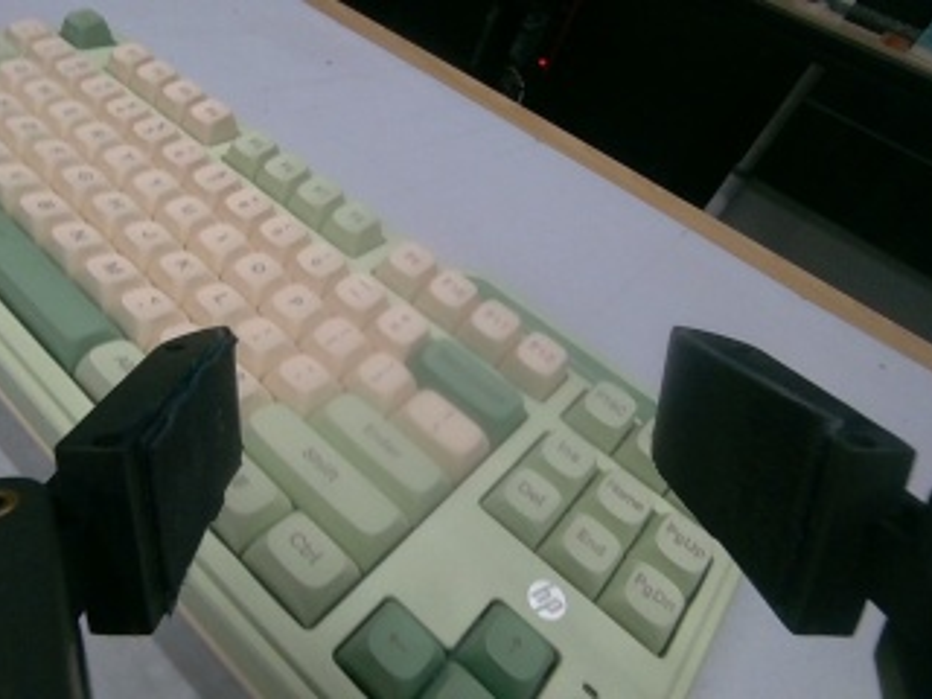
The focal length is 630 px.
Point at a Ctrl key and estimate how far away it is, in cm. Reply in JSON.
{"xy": [298, 560], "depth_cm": 14.2}
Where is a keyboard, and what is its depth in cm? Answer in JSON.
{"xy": [455, 551], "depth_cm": 16.0}
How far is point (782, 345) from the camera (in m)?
0.332
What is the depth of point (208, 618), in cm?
14.3
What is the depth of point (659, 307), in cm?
32.7
